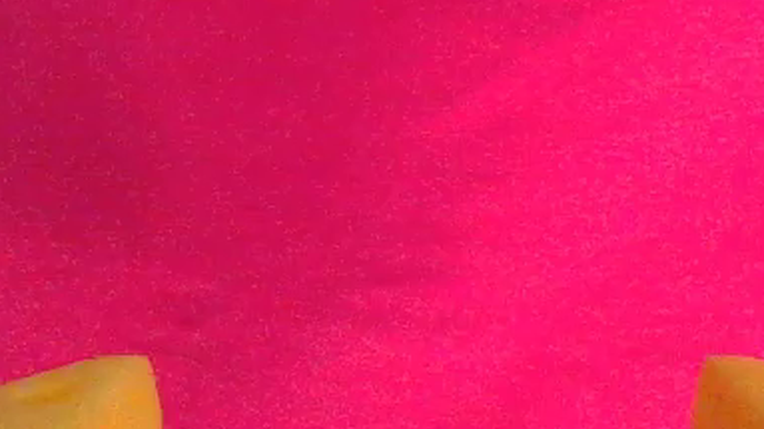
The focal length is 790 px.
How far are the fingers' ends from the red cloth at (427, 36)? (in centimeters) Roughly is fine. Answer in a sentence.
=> The gap between the jaw tips and the red cloth is about 8 cm.
